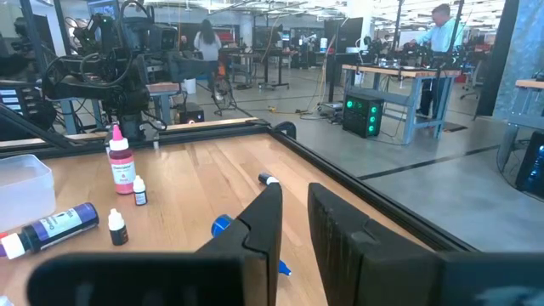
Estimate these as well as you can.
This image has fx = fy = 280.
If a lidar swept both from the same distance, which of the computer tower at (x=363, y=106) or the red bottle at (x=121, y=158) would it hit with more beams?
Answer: the computer tower
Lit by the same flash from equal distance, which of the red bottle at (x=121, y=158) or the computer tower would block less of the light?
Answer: the red bottle
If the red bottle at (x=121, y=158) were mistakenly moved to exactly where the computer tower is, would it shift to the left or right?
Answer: right
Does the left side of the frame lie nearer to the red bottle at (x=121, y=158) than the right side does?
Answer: yes
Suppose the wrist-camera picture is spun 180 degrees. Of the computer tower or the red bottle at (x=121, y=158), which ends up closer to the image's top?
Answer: the red bottle
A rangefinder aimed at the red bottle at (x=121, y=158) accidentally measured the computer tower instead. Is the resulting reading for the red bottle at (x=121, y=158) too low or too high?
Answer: too high
